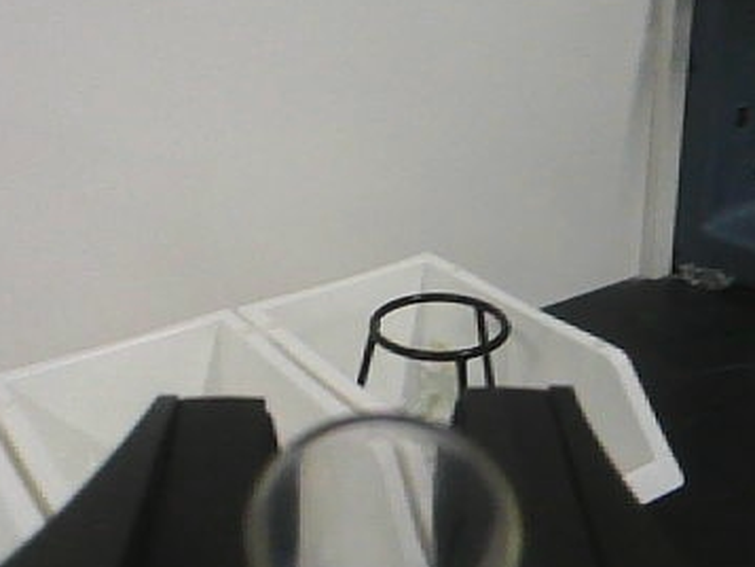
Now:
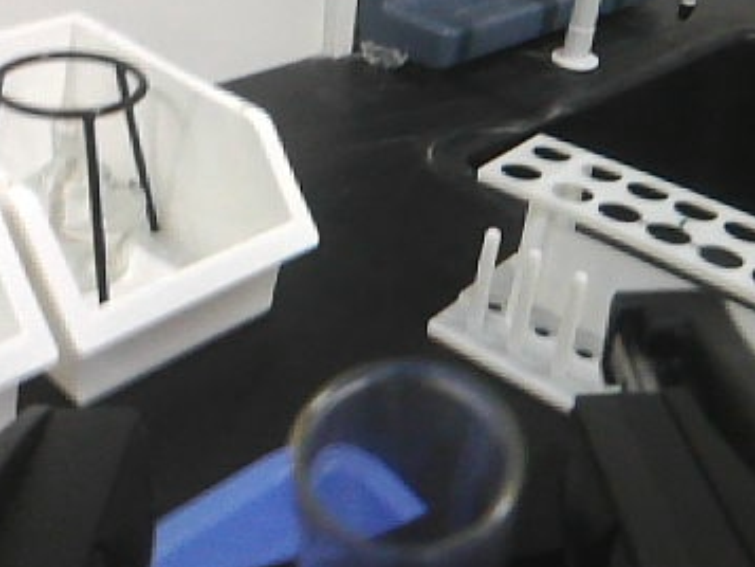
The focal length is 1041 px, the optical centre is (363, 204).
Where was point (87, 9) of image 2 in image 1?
[434, 249]
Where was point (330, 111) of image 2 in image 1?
[658, 335]
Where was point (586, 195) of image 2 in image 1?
out of view
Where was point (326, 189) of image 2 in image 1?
[668, 420]
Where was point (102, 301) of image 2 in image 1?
hidden
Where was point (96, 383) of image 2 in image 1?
out of view
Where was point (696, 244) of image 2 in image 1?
out of view
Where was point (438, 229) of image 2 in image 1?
out of view
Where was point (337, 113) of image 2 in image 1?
[666, 338]
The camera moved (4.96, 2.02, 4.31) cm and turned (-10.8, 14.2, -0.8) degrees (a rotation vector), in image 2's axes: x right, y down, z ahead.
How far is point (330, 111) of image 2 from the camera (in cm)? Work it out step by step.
In image 1: (658, 335)
Lens distortion: small
Corrected for the turn = (658, 335) rotated by (10.8, -14.2, 0.8) degrees = (390, 138)
Disparity in x = 390 - 330 = 60 px
Pixels from centre = 390 - 363 = 27 px
Depth = (focal length * move right - pixels from centre * move ahead) / disparity = (1041 * 4.96 - 27 * 4.31) / 60 = (5163.36 - 116.37) / 60 = 5046.99 / 60 = 84.1 cm
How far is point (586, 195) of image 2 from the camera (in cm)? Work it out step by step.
In image 1: out of view, so can't triangulate
Estimated depth ≈ 57.4 cm
